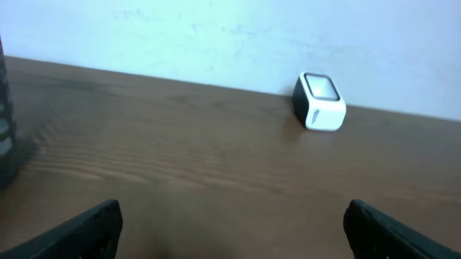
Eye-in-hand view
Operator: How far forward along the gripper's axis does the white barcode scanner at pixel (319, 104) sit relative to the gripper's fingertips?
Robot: Around 37.4 cm.
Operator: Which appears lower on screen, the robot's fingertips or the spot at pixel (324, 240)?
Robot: The spot at pixel (324, 240).
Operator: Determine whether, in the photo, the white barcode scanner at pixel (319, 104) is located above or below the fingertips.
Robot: Above.
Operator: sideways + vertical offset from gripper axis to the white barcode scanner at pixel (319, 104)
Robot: 17.5 cm to the right, then 8.9 cm down.
